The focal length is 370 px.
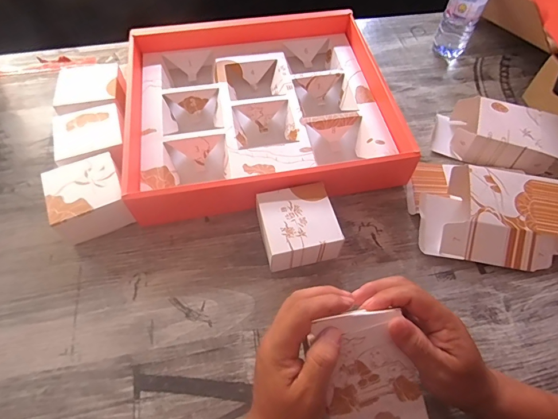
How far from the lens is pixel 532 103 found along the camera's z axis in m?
0.59

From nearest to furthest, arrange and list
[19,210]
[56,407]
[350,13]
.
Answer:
[56,407], [19,210], [350,13]

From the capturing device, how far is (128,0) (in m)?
1.10

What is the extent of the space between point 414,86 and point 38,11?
5.906ft

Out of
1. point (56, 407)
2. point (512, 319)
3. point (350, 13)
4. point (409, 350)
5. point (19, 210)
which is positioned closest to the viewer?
point (409, 350)

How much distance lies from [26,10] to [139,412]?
195.2cm

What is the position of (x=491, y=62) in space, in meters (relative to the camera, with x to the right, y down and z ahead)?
(0.398, -0.275, 0.676)

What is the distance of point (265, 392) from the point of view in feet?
0.98

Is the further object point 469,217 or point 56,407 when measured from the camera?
point 469,217

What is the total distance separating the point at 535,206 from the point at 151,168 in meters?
0.50

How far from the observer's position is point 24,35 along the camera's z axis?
5.790ft

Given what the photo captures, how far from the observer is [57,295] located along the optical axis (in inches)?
17.61

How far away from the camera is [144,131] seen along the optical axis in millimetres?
532

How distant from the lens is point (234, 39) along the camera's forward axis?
25.70 inches

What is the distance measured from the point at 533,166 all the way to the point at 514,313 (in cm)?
22.0

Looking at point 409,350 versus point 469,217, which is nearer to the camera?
point 409,350

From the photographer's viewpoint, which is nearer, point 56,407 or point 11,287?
point 56,407

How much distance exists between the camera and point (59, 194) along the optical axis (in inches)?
17.99

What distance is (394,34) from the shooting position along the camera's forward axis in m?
0.71

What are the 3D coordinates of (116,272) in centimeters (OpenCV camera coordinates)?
(-19.8, 7.7, 46.1)

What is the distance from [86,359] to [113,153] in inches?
9.93

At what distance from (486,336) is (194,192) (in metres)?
0.38

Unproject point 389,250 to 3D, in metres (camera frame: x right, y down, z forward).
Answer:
(0.142, 0.053, 0.472)
